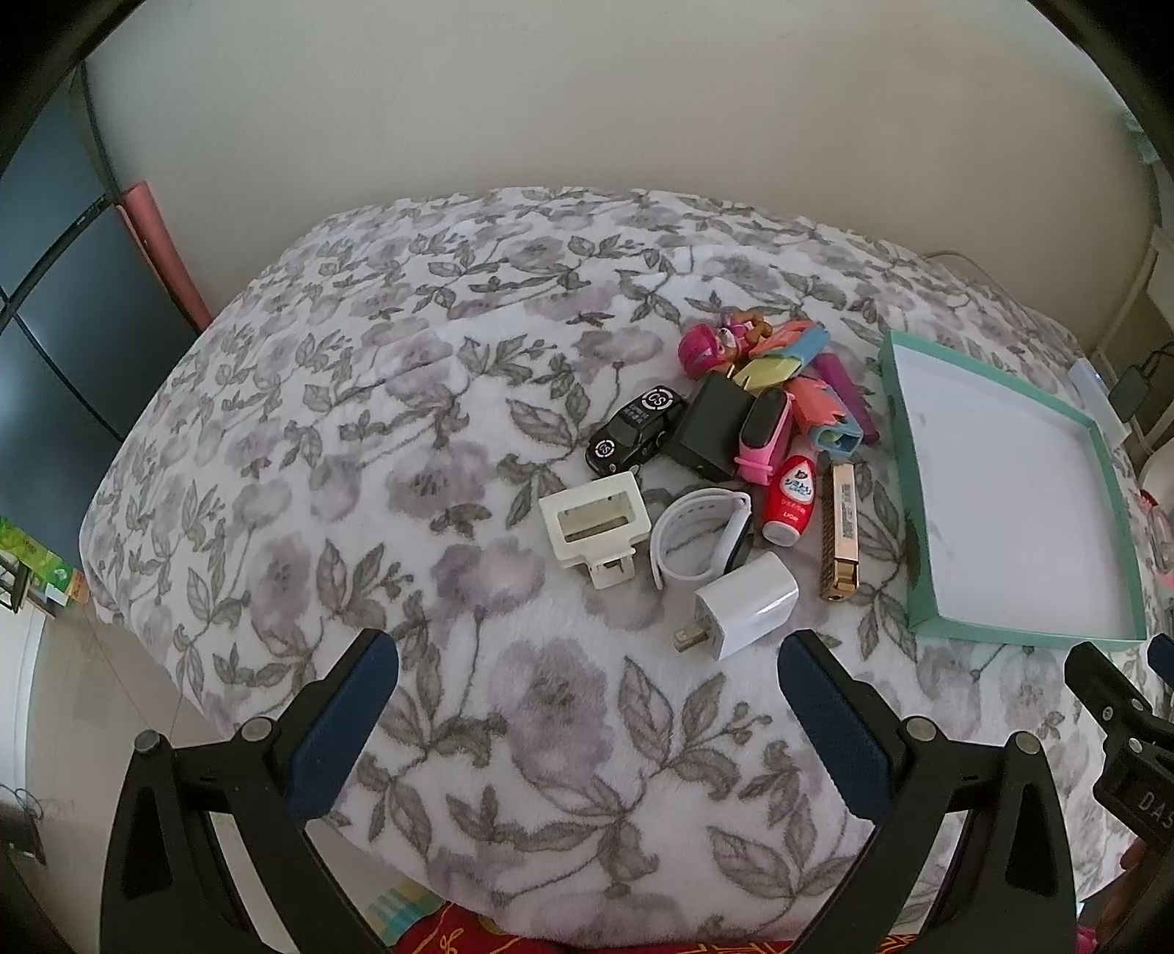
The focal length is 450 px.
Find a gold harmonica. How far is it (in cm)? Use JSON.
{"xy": [841, 531], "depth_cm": 21.7}
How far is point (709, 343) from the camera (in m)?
0.274
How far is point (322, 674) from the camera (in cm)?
22.1
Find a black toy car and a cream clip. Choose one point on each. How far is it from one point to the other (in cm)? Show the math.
Black toy car: pixel (636, 434), depth ≈ 25.6 cm
Cream clip: pixel (594, 525), depth ≈ 24.4 cm
Offset across the image ≈ 5.7 cm
Depth offset = 25.6 - 24.4 = 1.2 cm
Straight-line distance = √(offset across the image² + depth offset²) = √(5.7² + 1.2²) = 5.8 cm
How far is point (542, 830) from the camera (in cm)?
17.5
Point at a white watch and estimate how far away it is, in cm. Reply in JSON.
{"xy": [700, 543], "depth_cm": 24.4}
